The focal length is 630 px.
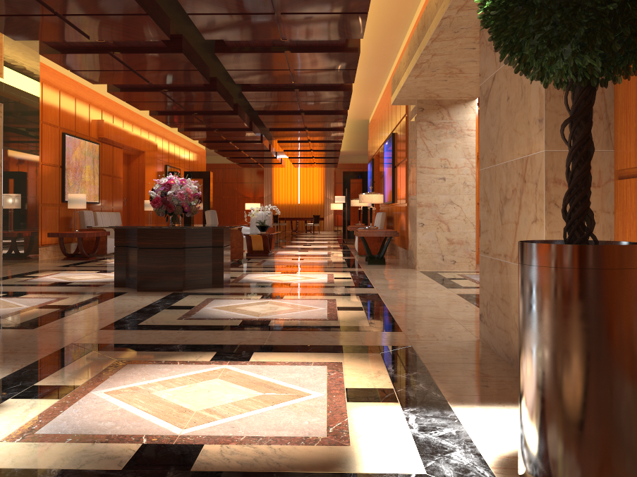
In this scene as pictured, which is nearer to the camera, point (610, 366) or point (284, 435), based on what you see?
point (610, 366)

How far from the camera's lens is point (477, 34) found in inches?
250

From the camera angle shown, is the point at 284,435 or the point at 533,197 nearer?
the point at 284,435

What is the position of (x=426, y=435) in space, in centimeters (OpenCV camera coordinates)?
(43, 78, 252)

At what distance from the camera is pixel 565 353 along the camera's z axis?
193 cm

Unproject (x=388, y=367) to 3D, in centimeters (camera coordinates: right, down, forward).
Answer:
(40, 74, 362)

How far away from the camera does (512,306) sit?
12.0ft

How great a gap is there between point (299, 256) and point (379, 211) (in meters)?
4.18

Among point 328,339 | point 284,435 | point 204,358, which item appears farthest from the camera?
point 328,339

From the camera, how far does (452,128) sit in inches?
393

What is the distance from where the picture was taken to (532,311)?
6.63ft

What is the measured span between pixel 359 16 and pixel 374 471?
6339 millimetres

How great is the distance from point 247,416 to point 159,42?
7.45 m

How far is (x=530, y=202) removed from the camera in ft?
10.9

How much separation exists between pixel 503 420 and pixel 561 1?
1714 millimetres

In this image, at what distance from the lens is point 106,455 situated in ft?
7.52

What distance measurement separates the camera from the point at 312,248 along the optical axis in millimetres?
16435

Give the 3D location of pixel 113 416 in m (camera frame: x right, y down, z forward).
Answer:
(-0.88, 0.77, 2.72)

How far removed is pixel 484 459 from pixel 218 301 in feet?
14.3

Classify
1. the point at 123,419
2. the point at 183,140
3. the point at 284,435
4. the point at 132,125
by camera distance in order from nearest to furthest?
the point at 284,435, the point at 123,419, the point at 132,125, the point at 183,140

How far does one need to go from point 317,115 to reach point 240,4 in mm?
8062

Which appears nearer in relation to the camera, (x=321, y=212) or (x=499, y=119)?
(x=499, y=119)

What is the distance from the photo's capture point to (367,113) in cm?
2005
